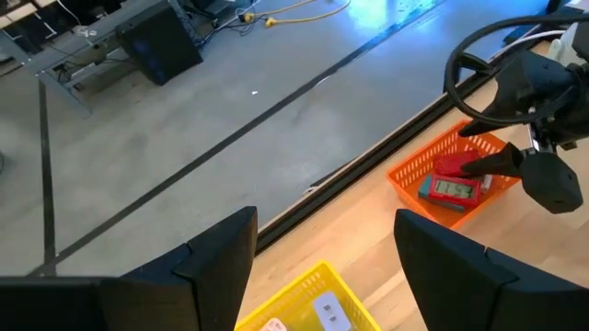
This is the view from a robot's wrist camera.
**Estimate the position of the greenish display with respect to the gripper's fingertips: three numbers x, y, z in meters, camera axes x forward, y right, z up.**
(0.291, 0.206, -0.010)

